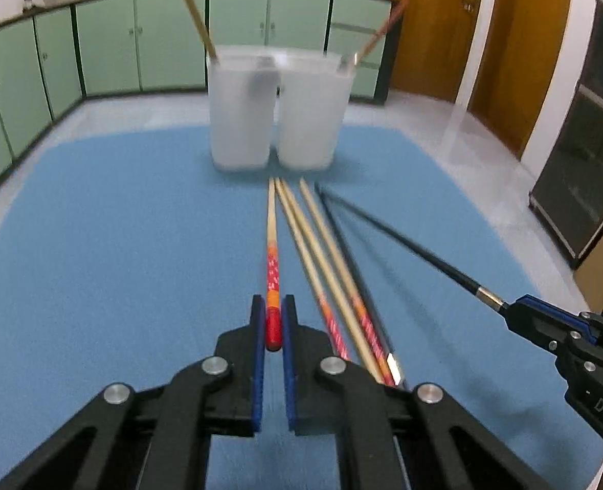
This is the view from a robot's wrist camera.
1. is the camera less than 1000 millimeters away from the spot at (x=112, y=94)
No.
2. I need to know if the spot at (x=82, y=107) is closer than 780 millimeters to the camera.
No.
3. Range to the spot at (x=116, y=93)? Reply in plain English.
1697 millimeters from the camera.
